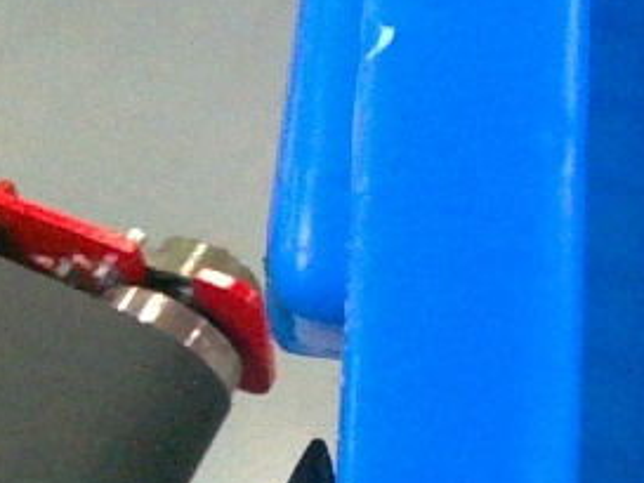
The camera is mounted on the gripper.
Between the surface at column 399, row 156 and the surface at column 619, row 248, the greater distance from the camera belongs to the surface at column 619, row 248.
The surface at column 463, row 302 sits 64 mm from the camera.
The surface at column 347, row 215 lies at roughly 73 mm from the camera.
The distance from the surface at column 399, row 156 to the surface at column 567, row 359 is 18 mm.
The range from the camera to the surface at column 286, row 293 is 75 mm.
The distance from the camera to the surface at column 567, row 359 comes out to 63 mm.
The surface at column 350, row 441 is at a depth of 63 mm.
